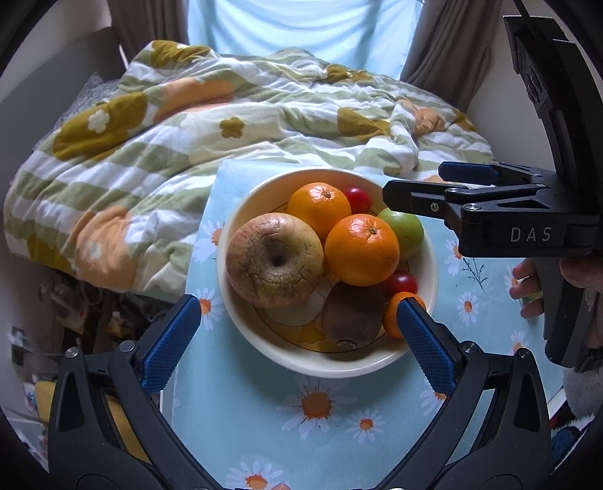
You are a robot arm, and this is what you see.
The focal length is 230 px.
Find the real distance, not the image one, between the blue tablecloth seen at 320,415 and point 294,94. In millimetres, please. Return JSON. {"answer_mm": 805}
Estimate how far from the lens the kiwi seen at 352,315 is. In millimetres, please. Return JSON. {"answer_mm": 158}
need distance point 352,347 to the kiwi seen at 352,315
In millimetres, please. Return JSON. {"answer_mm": 26}
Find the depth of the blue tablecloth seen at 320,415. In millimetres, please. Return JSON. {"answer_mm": 149}
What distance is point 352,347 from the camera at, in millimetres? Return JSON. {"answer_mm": 156}
